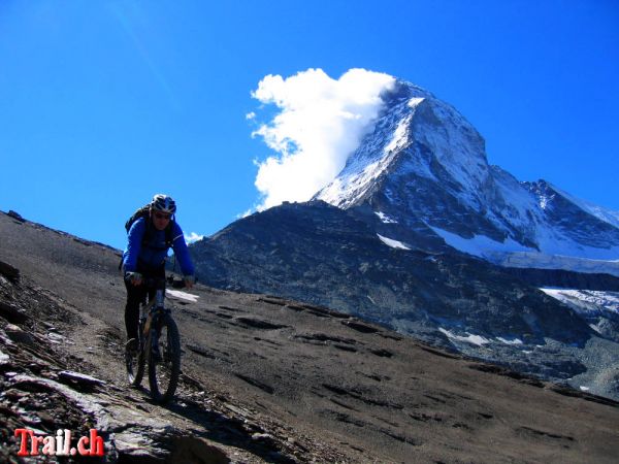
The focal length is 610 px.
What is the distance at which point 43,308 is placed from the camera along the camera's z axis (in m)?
13.0

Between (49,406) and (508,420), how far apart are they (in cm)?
3165

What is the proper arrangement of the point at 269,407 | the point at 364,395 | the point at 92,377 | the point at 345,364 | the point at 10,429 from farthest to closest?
1. the point at 345,364
2. the point at 364,395
3. the point at 269,407
4. the point at 92,377
5. the point at 10,429

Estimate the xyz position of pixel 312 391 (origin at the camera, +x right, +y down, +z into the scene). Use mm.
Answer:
(107, 6634, 25422)

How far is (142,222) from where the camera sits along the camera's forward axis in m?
7.53

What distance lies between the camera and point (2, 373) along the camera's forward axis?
205 inches

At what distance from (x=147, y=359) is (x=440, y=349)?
157 ft

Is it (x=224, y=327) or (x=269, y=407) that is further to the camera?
(x=224, y=327)

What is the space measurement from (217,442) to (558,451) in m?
28.5

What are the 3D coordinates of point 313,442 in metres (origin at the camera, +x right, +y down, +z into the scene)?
(0.06, 3.32, 9.60)

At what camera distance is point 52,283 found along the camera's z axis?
29172mm

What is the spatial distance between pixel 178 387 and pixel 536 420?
31419 millimetres

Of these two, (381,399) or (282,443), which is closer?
(282,443)

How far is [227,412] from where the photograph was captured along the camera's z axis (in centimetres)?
820

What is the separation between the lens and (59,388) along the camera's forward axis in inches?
214

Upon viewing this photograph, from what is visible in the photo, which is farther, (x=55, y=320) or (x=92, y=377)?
(x=55, y=320)

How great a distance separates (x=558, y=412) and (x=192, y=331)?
24.0 meters

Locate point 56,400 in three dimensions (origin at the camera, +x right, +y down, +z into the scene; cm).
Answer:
(-213, 142, 513)

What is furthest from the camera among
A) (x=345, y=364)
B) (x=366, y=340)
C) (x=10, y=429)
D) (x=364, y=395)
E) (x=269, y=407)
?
(x=366, y=340)

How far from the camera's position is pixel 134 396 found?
6.97 m

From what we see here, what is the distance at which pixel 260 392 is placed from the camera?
21.5m

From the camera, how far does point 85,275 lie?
3866cm

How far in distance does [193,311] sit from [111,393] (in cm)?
3363
